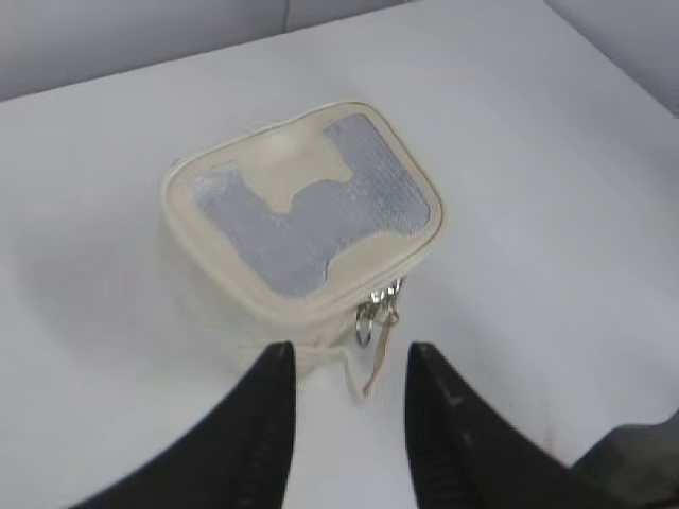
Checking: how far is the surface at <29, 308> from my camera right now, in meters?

It's about 0.428 m away.

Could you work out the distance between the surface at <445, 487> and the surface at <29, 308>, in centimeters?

It's about 43.7 cm.

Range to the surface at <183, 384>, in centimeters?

Roughly 41.8 cm.

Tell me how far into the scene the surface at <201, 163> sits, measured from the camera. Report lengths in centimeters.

It's roughly 35.5 cm from the lens.

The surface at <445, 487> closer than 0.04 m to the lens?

No

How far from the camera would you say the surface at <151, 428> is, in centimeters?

Close to 39.6 cm.

